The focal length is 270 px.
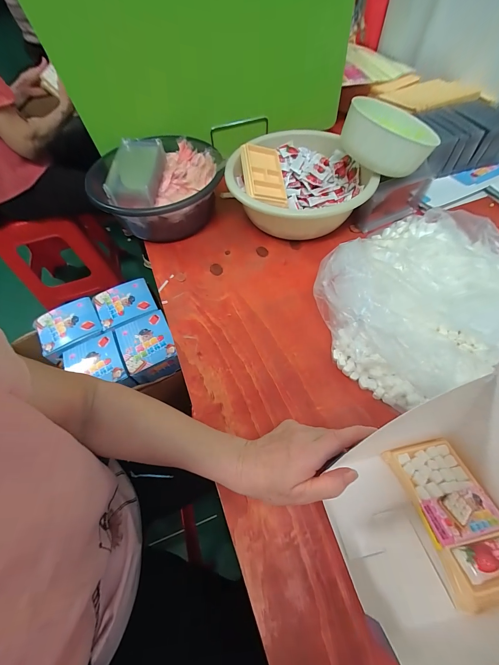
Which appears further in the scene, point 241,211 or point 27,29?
point 27,29

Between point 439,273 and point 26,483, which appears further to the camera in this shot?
point 439,273

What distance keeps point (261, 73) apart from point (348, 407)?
0.63m

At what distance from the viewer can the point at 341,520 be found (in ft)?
1.01

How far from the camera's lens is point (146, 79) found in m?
0.34

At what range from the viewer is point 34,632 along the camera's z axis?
0.605 ft

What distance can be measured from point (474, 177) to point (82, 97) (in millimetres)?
816

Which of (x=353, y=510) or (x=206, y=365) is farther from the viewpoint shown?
(x=206, y=365)

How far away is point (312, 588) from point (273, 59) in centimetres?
80.1

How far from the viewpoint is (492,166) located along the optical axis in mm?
627

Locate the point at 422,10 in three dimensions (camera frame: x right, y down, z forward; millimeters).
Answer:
(482, -899, 762)

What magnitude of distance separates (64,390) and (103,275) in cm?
105.3

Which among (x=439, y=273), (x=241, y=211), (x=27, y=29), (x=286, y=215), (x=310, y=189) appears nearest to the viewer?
(x=439, y=273)

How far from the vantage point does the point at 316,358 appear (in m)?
0.43

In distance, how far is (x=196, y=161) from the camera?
57.2 centimetres

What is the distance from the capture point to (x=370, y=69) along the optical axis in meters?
0.87

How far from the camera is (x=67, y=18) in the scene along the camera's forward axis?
0.36m

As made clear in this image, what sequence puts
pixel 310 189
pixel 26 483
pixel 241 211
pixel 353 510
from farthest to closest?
pixel 241 211
pixel 310 189
pixel 353 510
pixel 26 483

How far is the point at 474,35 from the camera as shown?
76.0 centimetres

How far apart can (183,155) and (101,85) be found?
7.54 inches

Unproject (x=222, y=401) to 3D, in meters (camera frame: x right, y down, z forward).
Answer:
(-0.039, 0.102, 0.402)

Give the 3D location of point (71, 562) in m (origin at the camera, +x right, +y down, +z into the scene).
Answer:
(-0.148, 0.191, 0.227)

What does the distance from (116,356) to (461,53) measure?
4.326 ft
